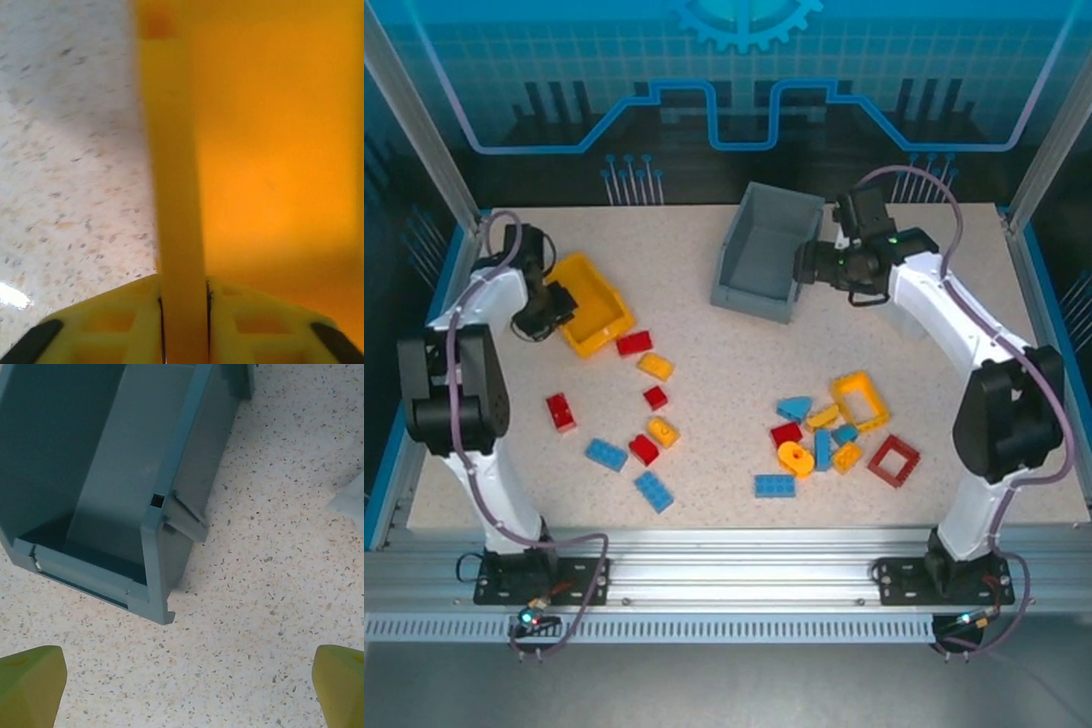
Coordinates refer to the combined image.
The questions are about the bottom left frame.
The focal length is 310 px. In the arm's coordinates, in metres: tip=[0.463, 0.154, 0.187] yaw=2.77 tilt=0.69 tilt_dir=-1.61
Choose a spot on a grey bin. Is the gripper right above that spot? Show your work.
Grey bin: pixel (113, 473)
Where the gripper would land: (240, 623)
Offset right in the image ~ -0.119 m
Offset up in the image ~ 0.146 m
Image right, in the arm's axes = (cos(yaw), sin(yaw)) = (cos(2.77), sin(2.77)) = (-0.932, 0.363)
Image up, in the arm's axes = (-sin(yaw), cos(yaw)) = (-0.363, -0.932)
Move = offset right * image right + offset up * image up = -0.119 * (-0.932, 0.363) + 0.146 * (-0.363, -0.932) = (0.058, -0.179) m
Goal = tip + move = (0.463, 0.154) + (0.058, -0.179) = (0.521, -0.025) m
Distance to move = sqrt(0.058**2 + (-0.179)**2) = 0.188 m
Lined up (within 0.02 m)? 0.188 >= 0.02, so no
